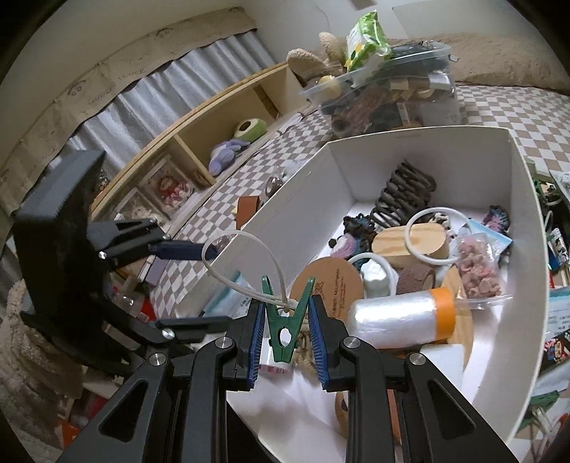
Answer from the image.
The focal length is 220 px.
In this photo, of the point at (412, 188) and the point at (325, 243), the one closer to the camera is the point at (412, 188).
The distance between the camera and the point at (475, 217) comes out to 0.201 meters.
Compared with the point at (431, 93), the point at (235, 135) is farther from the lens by 0.630 meters.
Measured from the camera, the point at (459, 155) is 0.178 meters away.
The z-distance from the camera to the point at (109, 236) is 0.143 meters.
